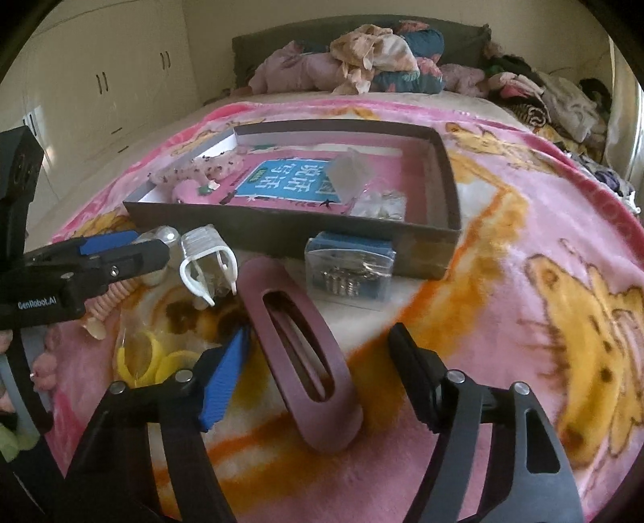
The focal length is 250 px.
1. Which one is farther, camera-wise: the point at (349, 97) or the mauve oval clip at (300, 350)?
The point at (349, 97)
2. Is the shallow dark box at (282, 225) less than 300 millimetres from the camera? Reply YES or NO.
YES
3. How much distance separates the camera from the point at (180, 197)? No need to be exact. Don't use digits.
One hundred eighty-five millimetres
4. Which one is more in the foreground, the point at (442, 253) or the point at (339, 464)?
The point at (339, 464)
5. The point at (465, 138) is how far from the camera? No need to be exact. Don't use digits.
Three hundred twenty-three millimetres
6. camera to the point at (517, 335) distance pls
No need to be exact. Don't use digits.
Ninety-six millimetres
